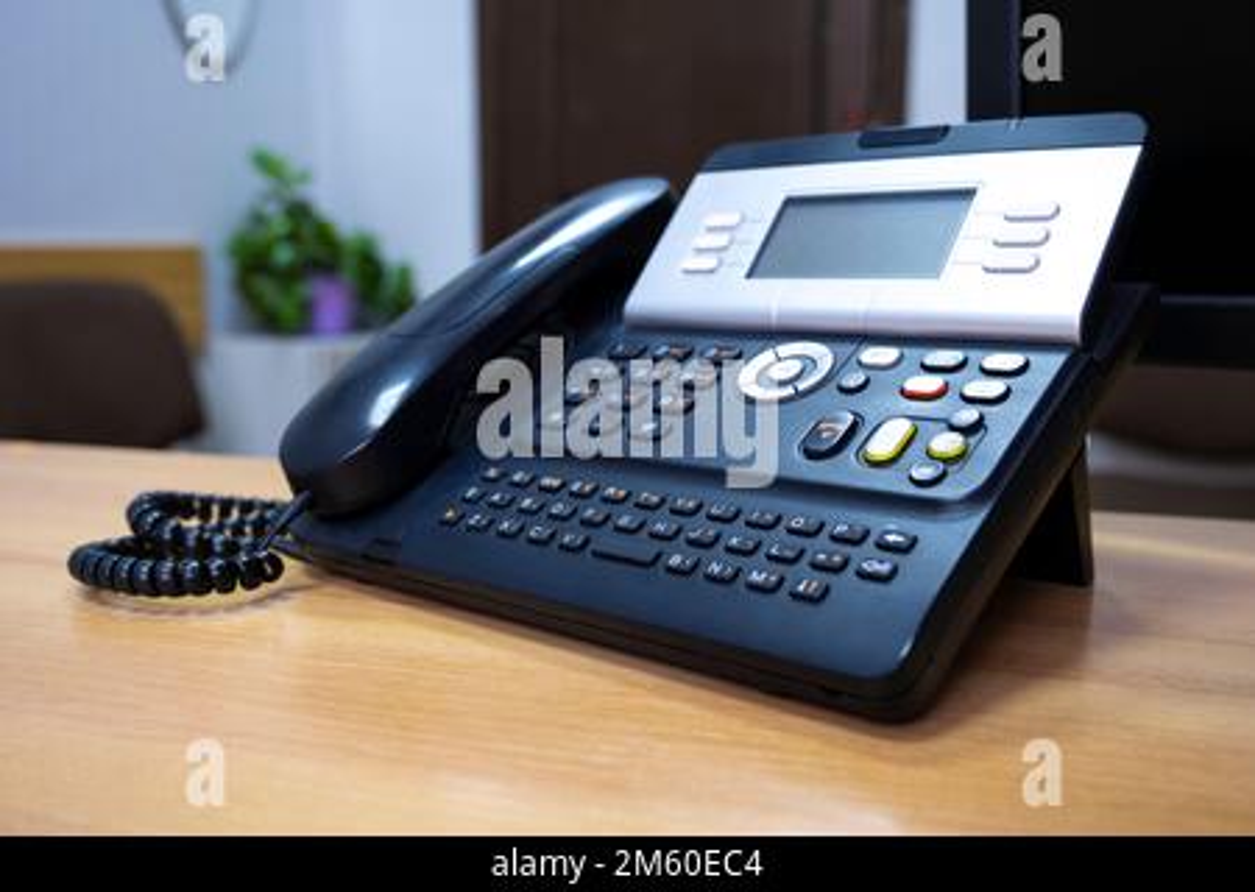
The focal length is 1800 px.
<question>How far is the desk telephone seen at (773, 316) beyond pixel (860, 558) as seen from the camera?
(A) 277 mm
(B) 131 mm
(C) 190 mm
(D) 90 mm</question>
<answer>(D) 90 mm</answer>
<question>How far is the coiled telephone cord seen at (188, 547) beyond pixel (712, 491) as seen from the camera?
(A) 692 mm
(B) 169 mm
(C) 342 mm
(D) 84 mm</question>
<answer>(D) 84 mm</answer>
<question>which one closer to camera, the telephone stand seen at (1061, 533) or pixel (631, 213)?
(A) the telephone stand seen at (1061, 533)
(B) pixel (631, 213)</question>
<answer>(A) the telephone stand seen at (1061, 533)</answer>
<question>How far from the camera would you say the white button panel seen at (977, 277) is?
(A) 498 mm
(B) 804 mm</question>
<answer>(A) 498 mm</answer>
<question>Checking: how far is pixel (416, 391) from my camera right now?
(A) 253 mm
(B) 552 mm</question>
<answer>(B) 552 mm</answer>
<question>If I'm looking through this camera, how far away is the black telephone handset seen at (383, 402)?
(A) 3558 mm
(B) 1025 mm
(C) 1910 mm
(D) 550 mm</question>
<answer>(D) 550 mm</answer>
